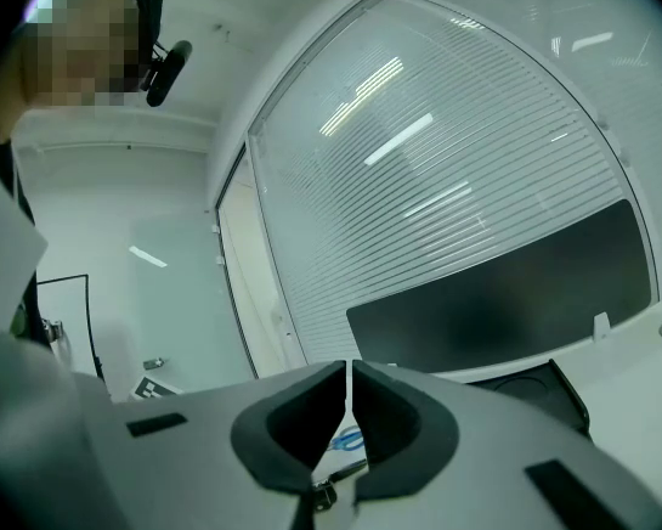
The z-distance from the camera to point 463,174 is 0.349 m.
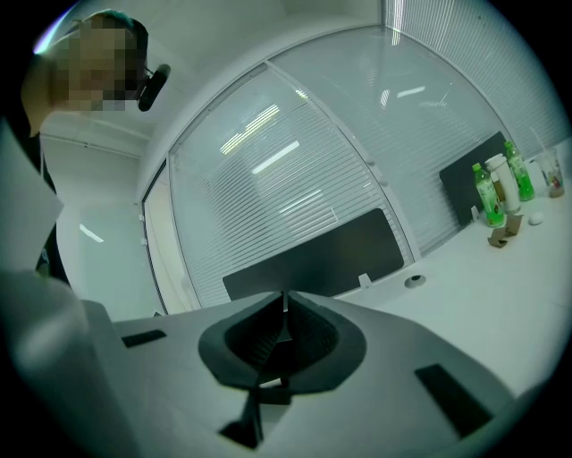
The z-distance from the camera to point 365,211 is 0.465 m.
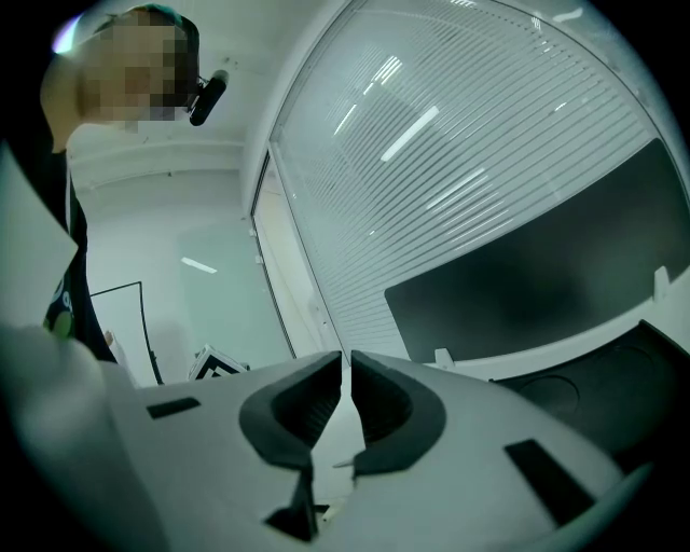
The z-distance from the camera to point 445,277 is 0.323 m.
